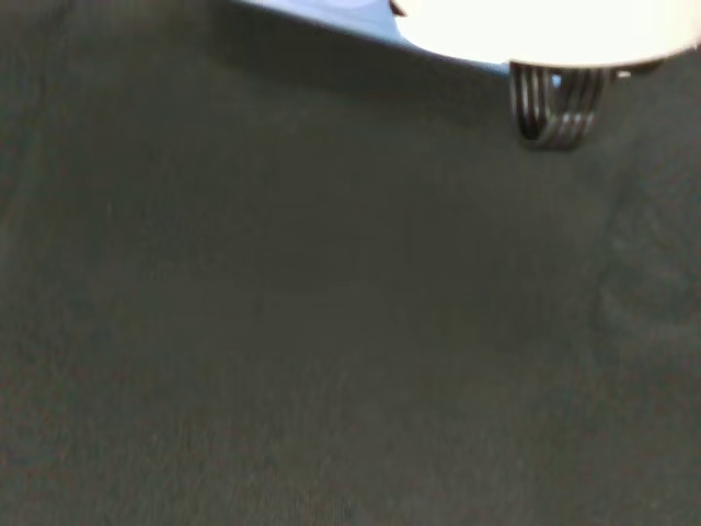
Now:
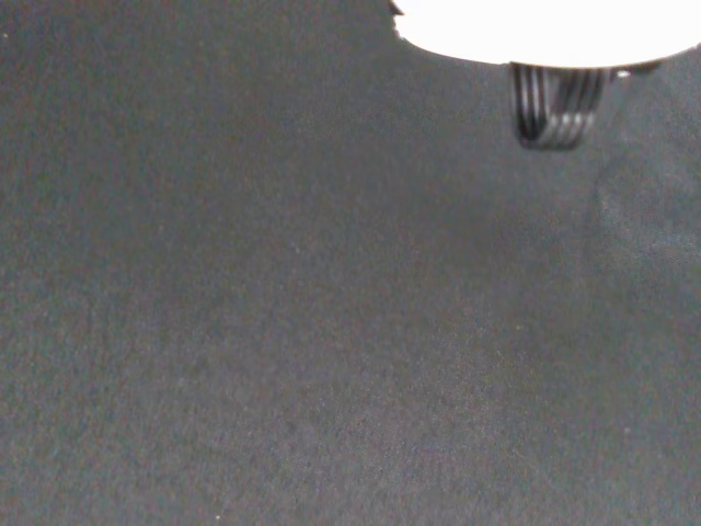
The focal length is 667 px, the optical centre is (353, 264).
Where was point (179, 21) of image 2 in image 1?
[240, 184]
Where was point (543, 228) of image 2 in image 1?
[555, 327]
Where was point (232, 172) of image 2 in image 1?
[287, 298]
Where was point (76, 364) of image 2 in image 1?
[166, 468]
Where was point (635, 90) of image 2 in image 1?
[623, 204]
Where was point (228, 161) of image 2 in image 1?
[283, 290]
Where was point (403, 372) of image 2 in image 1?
[442, 462]
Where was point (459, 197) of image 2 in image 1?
[478, 306]
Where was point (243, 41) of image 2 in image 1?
[291, 194]
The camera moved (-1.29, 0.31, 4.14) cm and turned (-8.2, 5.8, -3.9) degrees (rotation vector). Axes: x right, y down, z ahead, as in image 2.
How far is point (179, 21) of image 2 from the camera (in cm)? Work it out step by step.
Match in image 1: (240, 184)
Lens distortion: small
Corrected for the turn = (240, 184) rotated by (8.2, -5.8, 3.9) degrees = (174, 71)
Shift in y = 71 - 21 = 50 px
Pixels from centre = 71 - 264 = -193 px
Depth = (focal length · move down - pixels from centre · move ahead) / shift = (667 · 0.31 - (-193) · 4.14) / 50 = (206.77 - (-799.02)) / 50 = 1005.79 / 50 = 20.1 cm
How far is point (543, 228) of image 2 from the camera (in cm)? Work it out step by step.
Match in image 1: (555, 327)
Lens distortion: small
Corrected for the turn = (555, 327) rotated by (8.2, -5.8, 3.9) degrees = (481, 242)
Shift in x = 481 - 543 = -62 px
Pixels from centre = 481 - 353 = 128 px
Depth = (focal length · move right - pixels from centre · move ahead) / shift = (667 · (-1.29) - 128 · 4.14) / (-62) = (-860.43 - 529.92) / (-62) = -1390.35 / (-62) = 22.4 cm
